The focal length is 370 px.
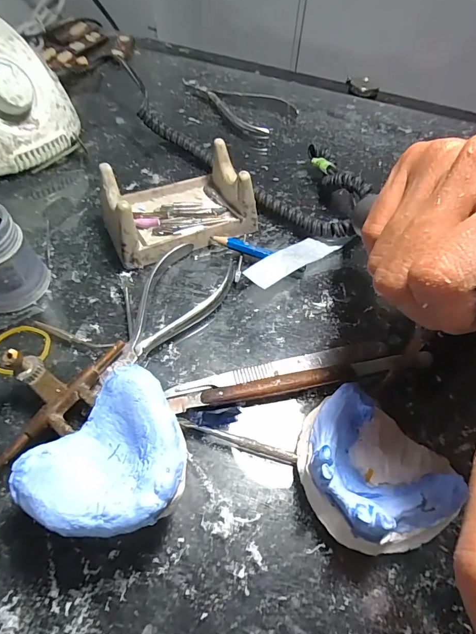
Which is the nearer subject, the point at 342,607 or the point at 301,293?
the point at 342,607

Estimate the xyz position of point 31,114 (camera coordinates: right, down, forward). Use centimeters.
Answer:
(-15.5, -15.1, 28.4)

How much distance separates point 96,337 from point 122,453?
8.4 cm

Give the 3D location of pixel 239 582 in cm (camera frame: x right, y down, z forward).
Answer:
(0.1, 11.0, 15.3)

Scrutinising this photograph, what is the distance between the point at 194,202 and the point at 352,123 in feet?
0.680

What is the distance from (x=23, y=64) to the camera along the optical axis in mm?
278

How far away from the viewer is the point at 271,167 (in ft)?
1.072

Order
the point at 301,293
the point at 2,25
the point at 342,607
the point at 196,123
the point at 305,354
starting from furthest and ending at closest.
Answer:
the point at 196,123
the point at 2,25
the point at 301,293
the point at 305,354
the point at 342,607

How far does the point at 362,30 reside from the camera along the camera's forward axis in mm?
666

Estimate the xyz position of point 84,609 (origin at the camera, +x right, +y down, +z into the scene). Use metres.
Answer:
(-0.060, 0.115, 0.145)

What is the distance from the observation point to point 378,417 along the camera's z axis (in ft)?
0.586

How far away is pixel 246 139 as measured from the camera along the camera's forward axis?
1.145 feet

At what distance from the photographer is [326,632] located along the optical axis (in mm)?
145

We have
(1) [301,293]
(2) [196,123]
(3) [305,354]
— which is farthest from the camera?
(2) [196,123]

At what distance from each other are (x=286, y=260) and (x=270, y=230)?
4.2cm

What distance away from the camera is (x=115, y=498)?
0.133 meters

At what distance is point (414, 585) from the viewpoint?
0.154m

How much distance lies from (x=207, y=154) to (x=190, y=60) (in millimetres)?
212

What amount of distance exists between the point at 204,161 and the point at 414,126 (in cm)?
22.6

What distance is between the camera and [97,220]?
0.274m

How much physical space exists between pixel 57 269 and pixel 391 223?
0.207 m

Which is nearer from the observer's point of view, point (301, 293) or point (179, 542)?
point (179, 542)
